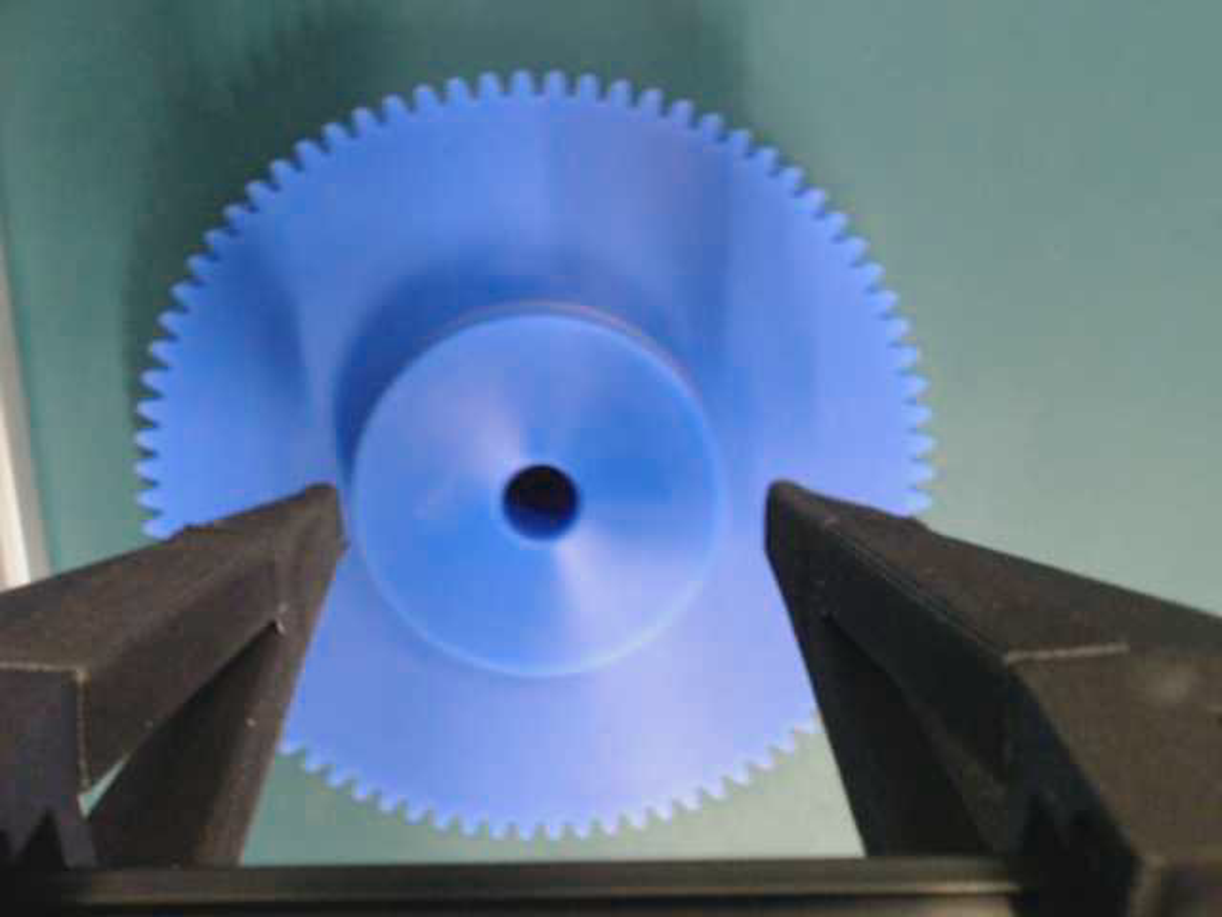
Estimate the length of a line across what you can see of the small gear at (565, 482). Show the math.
Actual size ≈ 13.4 cm
Endpoints: (339, 125), (747, 768)
Size in the image = sqrt((747 - 339)^2 + (768 - 125)^2) = 762 px
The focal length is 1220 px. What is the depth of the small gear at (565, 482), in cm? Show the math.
Distance from the camera = focal length * actual size / size in the image = 1220 * 13.4 / 762 = 21.5 cm
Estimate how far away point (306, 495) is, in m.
0.153
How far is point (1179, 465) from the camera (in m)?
0.228
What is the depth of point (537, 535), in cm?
20.2
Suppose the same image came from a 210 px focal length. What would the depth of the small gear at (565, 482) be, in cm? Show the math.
Distance from the camera = focal length * actual size / size in the image = 210 * 13.4 / 762 = 3.7 cm
